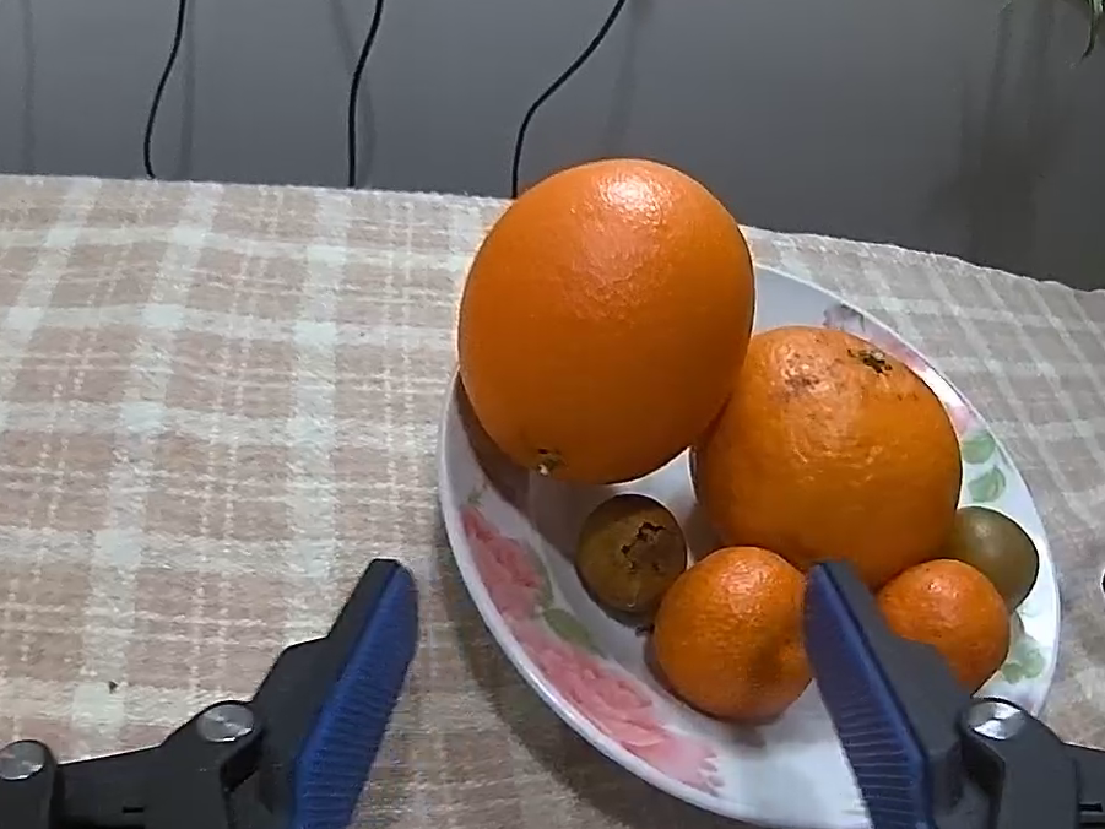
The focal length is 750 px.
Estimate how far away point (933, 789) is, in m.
0.065
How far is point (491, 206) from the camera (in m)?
0.288
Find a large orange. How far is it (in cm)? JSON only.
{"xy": [605, 320], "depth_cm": 14.3}
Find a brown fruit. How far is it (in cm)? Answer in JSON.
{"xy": [632, 550], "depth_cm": 16.5}
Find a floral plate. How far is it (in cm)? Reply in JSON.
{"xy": [612, 709], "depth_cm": 13.5}
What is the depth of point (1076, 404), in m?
0.333
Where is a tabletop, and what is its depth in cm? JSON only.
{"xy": [134, 361], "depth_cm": 18.4}
